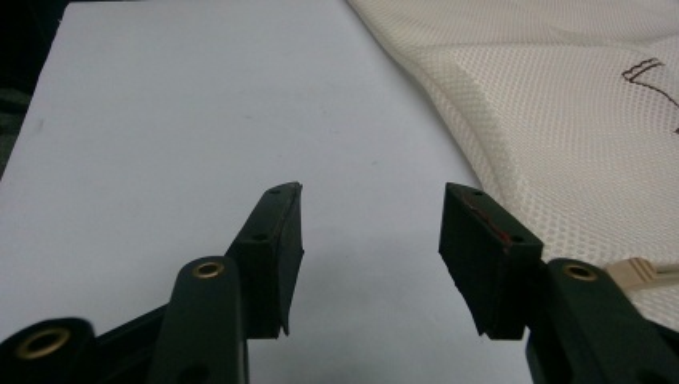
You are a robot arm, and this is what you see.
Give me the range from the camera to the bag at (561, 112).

22.7 centimeters

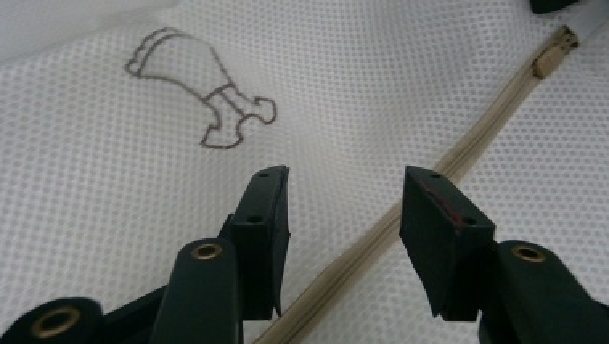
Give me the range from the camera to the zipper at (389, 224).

16.5 centimeters

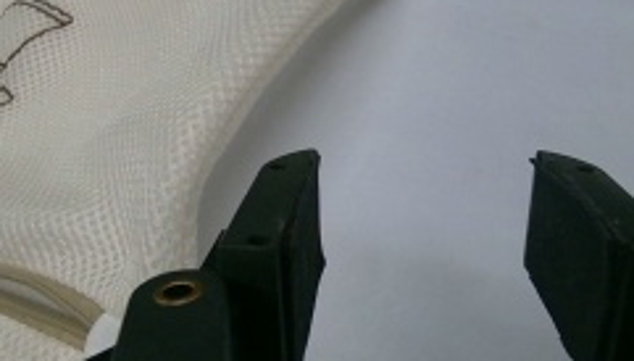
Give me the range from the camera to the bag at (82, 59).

31.0 centimeters

